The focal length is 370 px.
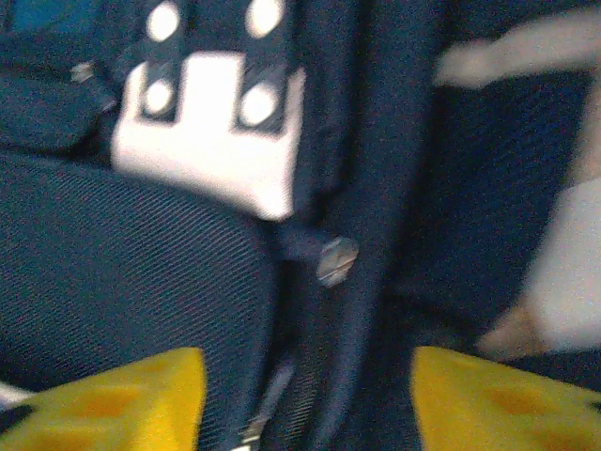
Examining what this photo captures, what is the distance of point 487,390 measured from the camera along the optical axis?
0.228 ft

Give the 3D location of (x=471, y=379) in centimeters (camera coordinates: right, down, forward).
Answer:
(3.3, 2.9, 7.2)

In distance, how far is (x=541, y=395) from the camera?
67mm

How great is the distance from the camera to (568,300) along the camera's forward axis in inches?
4.60

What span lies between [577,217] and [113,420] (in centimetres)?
13.6

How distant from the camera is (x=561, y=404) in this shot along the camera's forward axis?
0.062m

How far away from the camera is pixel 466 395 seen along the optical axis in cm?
6.6

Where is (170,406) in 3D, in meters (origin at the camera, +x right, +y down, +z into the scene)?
(-0.026, 0.035, 0.073)

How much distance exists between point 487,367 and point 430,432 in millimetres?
20

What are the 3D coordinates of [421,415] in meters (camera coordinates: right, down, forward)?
(0.029, 0.045, 0.088)

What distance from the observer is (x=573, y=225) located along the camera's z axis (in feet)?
0.382

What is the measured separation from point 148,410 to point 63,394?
18 millimetres

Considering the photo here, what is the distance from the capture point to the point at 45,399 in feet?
0.217

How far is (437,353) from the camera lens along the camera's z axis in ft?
0.276

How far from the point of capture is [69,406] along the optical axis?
65mm

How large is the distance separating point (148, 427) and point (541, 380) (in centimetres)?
7.3
